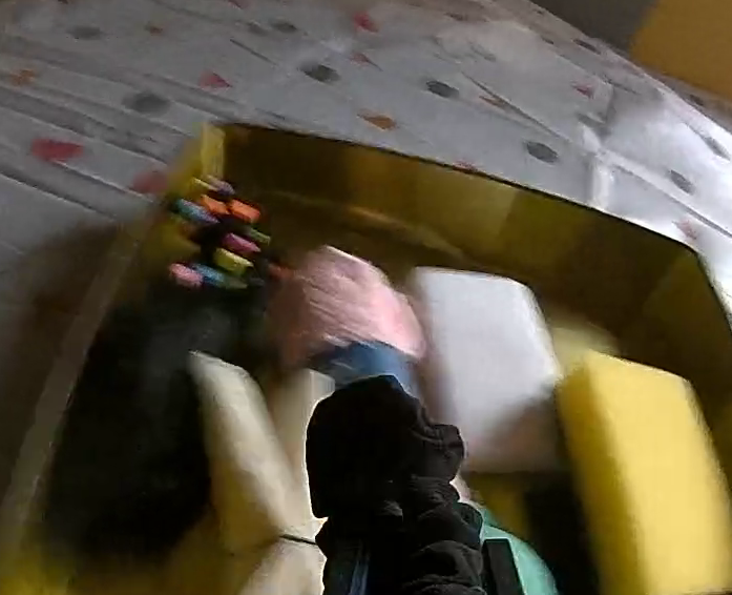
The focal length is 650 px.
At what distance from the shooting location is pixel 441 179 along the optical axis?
1.055 ft

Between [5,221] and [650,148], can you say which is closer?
[5,221]

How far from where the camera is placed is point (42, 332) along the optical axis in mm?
251

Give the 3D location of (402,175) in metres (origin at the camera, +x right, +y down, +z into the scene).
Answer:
(0.018, -0.062, 0.322)

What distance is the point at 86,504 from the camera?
0.17 metres

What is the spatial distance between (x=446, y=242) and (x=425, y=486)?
241 millimetres

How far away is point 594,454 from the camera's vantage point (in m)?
0.22

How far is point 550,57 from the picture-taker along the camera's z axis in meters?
0.62

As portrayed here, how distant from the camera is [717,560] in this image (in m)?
0.20

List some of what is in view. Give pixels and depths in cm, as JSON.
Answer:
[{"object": "yellow sponge", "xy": [646, 483], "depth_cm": 20.7}, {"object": "gold-lined box", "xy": [657, 251], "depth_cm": 33.1}, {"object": "black glove", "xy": [419, 545], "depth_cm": 10.5}]

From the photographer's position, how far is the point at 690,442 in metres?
0.23

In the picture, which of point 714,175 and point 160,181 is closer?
point 160,181

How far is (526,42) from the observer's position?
633 millimetres

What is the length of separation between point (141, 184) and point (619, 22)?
2.773 ft

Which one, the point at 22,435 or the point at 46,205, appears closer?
the point at 22,435

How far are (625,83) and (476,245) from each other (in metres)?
0.41

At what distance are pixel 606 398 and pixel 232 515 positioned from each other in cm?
14.0

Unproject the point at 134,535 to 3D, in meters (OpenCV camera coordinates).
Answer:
(-0.078, 0.076, 0.194)
